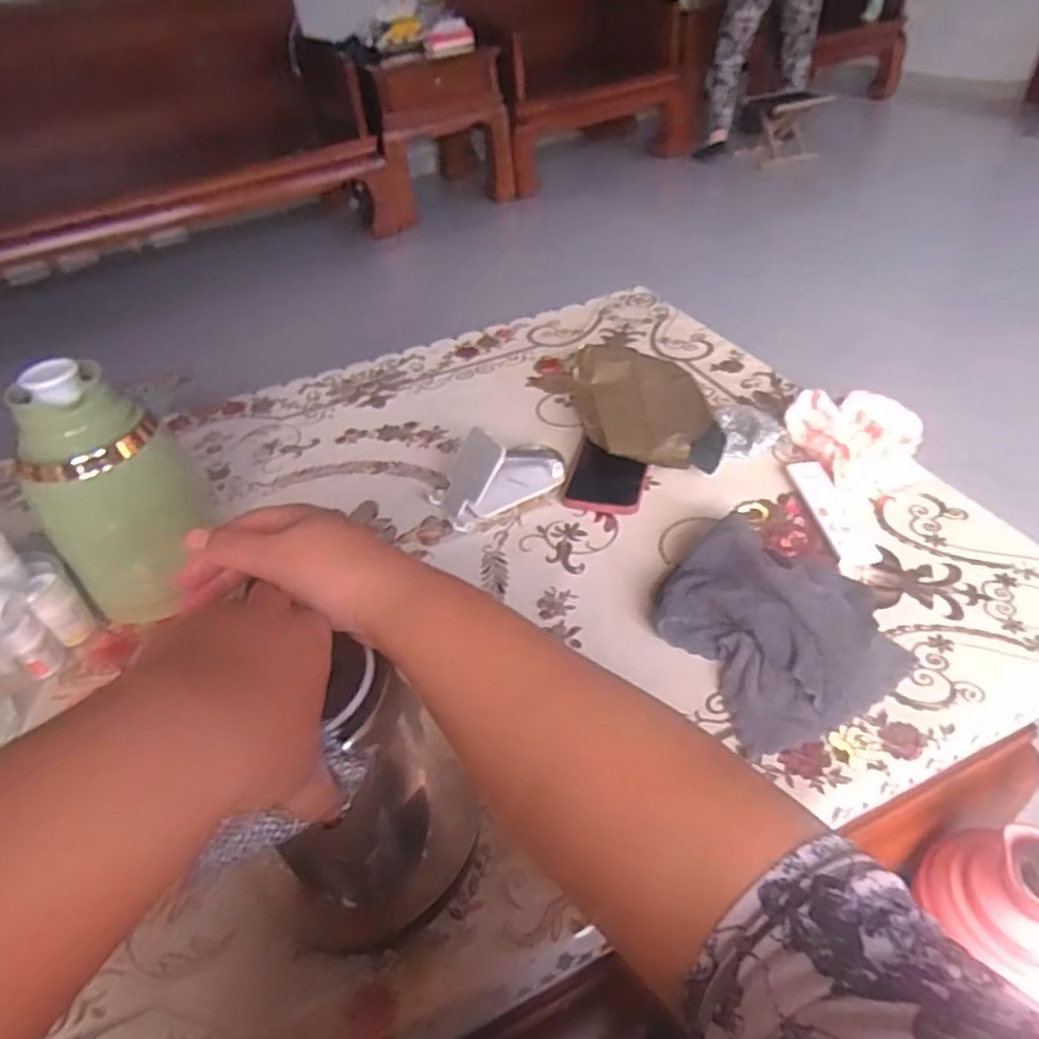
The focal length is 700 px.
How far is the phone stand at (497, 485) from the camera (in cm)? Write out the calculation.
Edges: (430, 501), (547, 447)
Physical size across the line of sight ≈ 13.4 cm
Apparent size = √((547 - 430)² + (501 - 447)²) = 129 px
Depth = focal length × physical size / apparent size = 700 × 13.4 / 129 = 72.7 cm
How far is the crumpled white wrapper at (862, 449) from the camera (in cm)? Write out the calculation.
Edges: (786, 430), (923, 430)
Physical size across the line of sight ≈ 14.4 cm
Apparent size = 923 - 786 = 137 px
Depth = focal length × physical size / apparent size = 700 × 14.4 / 137 = 73.6 cm
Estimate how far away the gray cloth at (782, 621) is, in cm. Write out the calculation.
Edges: (706, 530), (848, 722)
Physical size across the line of sight ≈ 19.4 cm
Apparent size = √((848 - 706)² + (722 - 530)²) = 239 px
Depth = focal length × physical size / apparent size = 700 × 19.4 / 239 = 56.8 cm
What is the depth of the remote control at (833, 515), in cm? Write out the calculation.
Edges: (801, 461), (865, 567)
Physical size across the line of sight ≈ 12.0 cm
Apparent size = √((865 - 801)² + (567 - 461)²) = 124 px
Depth = focal length × physical size / apparent size = 700 × 12.0 / 124 = 67.7 cm
